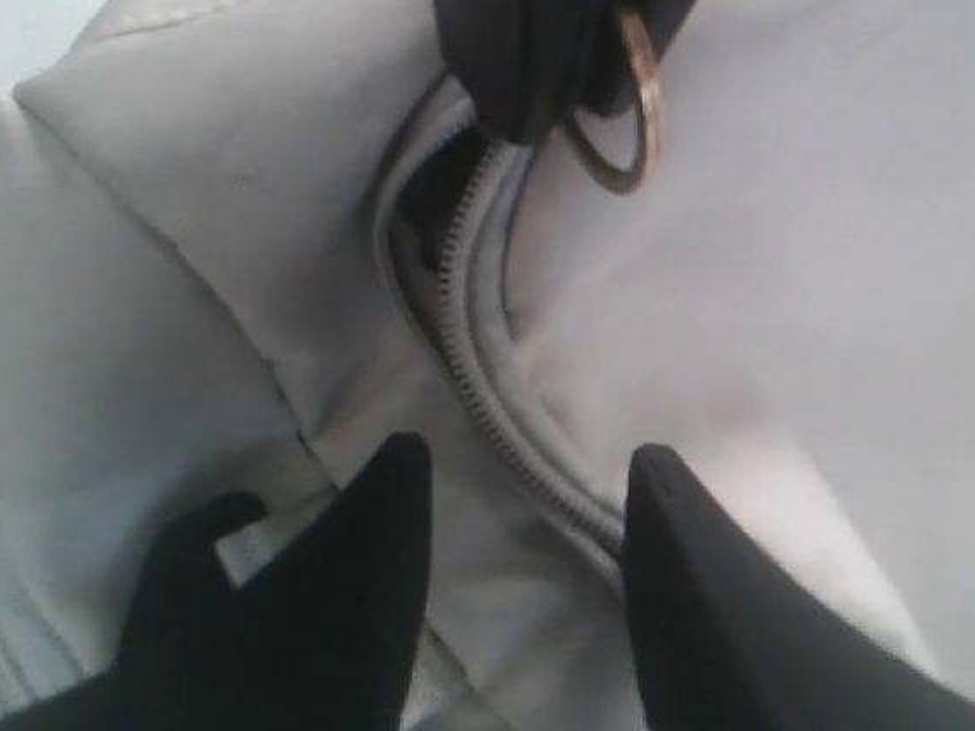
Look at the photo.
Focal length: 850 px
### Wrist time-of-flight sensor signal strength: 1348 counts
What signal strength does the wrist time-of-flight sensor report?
1348 counts

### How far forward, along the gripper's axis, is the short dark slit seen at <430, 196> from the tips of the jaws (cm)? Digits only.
2.8

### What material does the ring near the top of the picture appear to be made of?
Copper-coloured metal

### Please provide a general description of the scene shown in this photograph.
The photograph is a close view of a pale grey or beige fabric item with a curved zipper that is partly open near the top. Two dark gripper fingers extend in from the bottom of the picture. A dark object and a copper-coloured ring are visible at the top.

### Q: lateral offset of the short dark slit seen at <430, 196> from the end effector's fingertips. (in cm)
left 1.5

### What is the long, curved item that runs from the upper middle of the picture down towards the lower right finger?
A zipper

